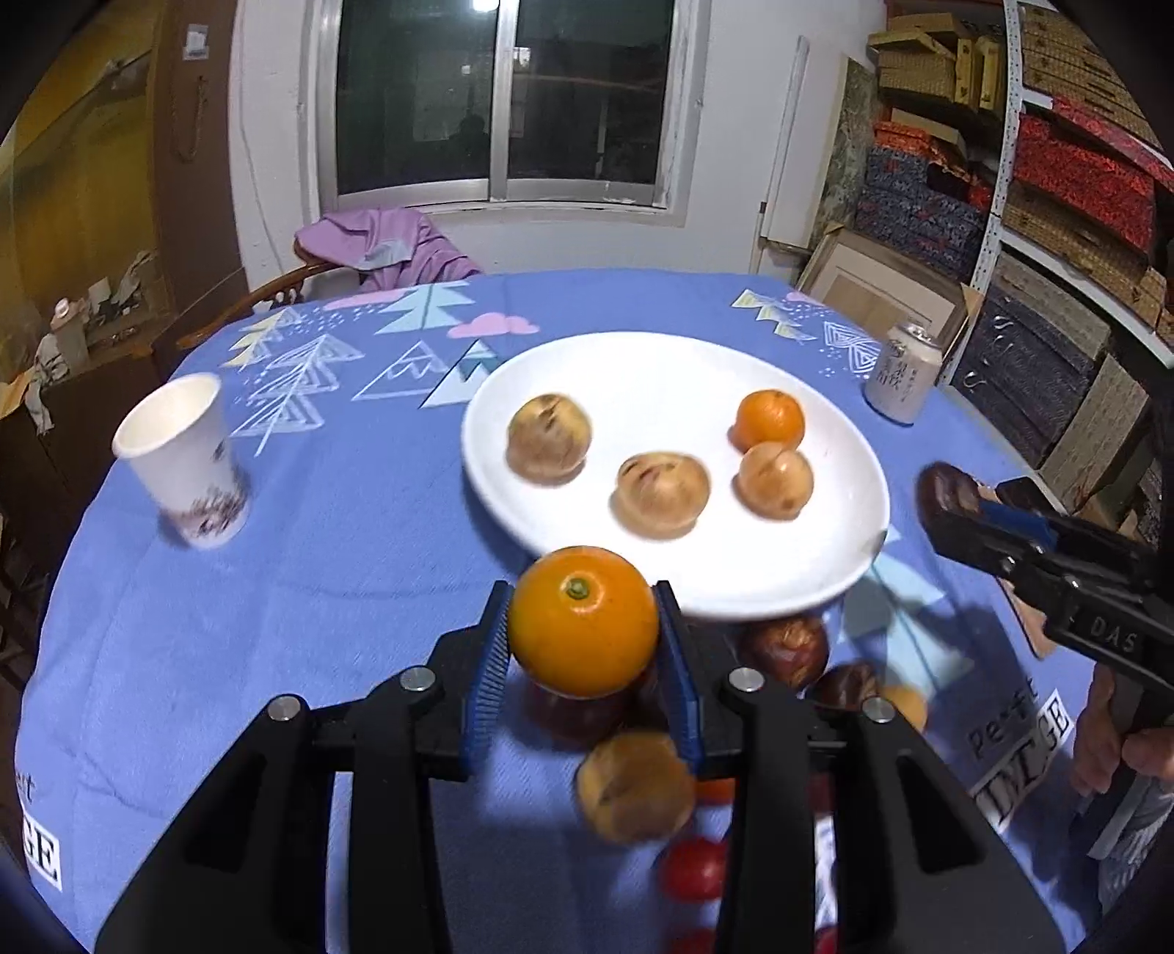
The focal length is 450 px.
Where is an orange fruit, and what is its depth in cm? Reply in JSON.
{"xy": [585, 624], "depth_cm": 9.5}
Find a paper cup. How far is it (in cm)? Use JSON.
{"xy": [197, 468], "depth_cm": 17.2}
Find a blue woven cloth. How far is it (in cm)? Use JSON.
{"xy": [365, 551], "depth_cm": 21.5}
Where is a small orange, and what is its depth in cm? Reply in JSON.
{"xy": [768, 415], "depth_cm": 26.2}
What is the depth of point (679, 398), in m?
0.33
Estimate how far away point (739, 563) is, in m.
0.22
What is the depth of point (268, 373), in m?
0.34
